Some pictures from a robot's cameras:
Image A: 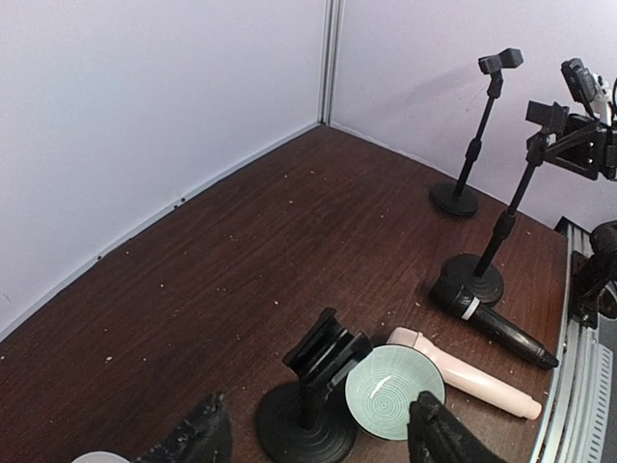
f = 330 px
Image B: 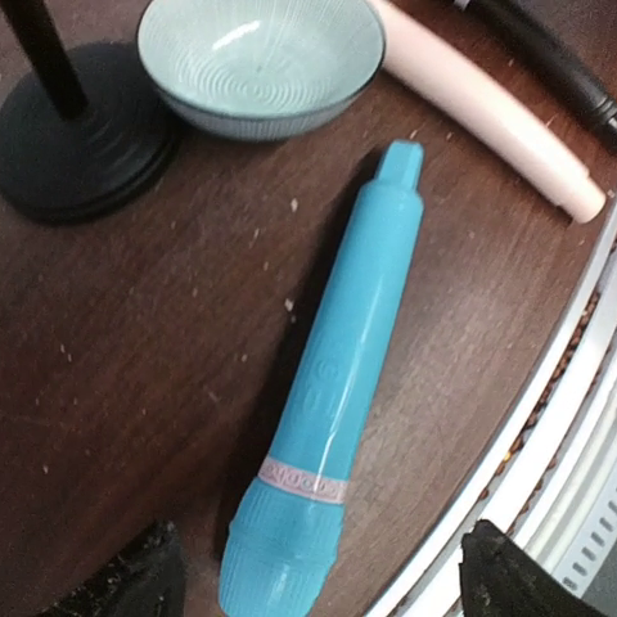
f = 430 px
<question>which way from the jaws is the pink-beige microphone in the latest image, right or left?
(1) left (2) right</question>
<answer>(2)</answer>
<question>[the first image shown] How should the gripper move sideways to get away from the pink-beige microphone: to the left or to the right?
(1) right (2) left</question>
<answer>(2)</answer>
